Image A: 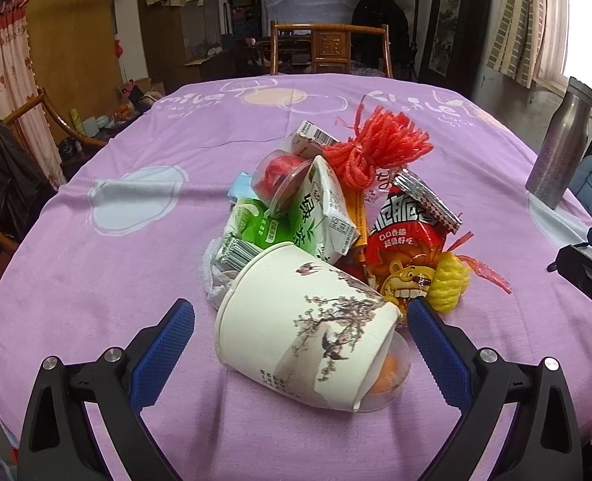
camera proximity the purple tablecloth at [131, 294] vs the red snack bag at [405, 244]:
the red snack bag
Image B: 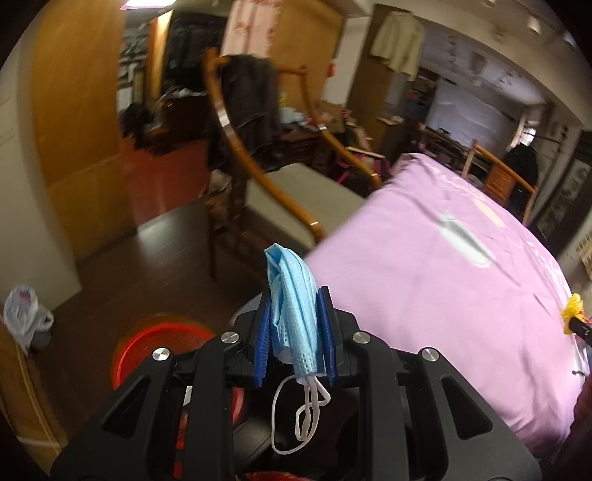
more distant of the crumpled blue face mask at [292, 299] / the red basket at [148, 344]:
the red basket
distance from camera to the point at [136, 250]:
1092 mm
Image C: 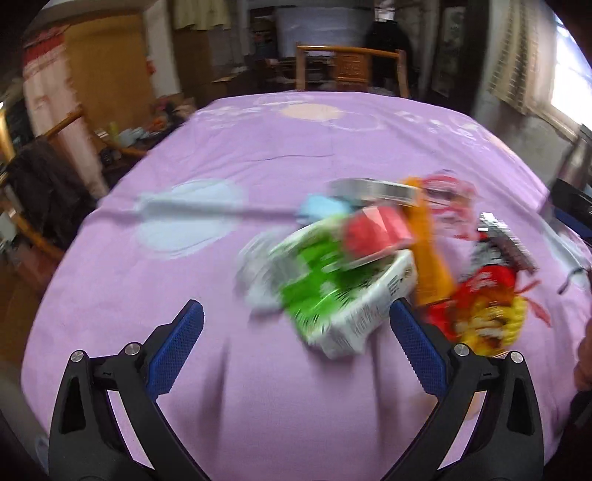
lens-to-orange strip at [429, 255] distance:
143 mm
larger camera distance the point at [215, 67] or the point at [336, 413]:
the point at [215, 67]
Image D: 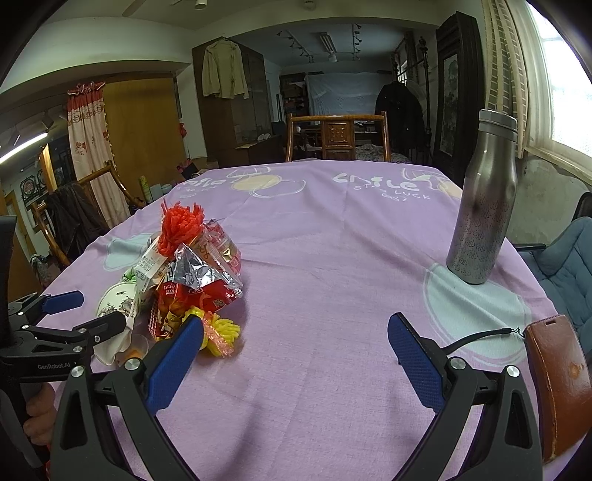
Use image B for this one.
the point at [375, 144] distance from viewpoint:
2219 mm
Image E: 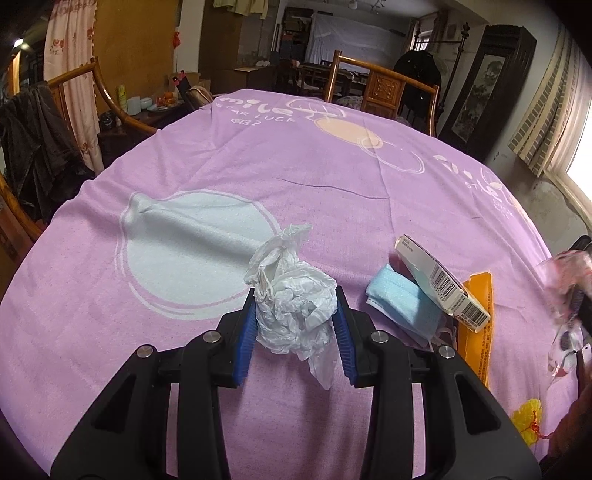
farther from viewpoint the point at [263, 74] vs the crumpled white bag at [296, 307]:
the point at [263, 74]
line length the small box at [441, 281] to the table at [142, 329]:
202 mm
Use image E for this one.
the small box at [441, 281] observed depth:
123 mm
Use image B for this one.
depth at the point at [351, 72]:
1983 mm
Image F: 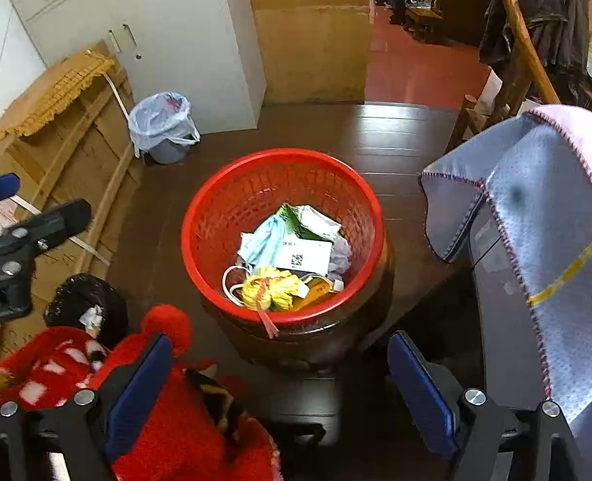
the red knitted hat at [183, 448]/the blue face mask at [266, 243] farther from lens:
the blue face mask
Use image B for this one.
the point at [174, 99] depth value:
2258 mm
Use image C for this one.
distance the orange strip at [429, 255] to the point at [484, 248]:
43 mm
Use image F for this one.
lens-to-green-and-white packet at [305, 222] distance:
369 mm
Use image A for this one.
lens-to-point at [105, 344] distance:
160 mm
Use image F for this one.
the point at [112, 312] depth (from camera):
684 mm
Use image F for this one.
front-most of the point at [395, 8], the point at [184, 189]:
the point at [184, 189]
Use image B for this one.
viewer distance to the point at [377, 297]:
210 mm
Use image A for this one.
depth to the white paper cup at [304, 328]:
112 mm
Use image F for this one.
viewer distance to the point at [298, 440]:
648 mm
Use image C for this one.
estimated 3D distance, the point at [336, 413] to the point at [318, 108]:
597 mm
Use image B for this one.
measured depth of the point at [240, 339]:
73 mm
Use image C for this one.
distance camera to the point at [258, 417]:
115 mm
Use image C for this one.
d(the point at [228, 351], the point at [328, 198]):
157 mm
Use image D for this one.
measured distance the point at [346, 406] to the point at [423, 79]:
2981 mm
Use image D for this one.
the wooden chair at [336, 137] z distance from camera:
1113 mm
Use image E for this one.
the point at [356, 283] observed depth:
178 mm
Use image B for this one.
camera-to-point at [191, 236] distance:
1287 mm
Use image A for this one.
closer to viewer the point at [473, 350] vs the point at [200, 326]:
the point at [473, 350]
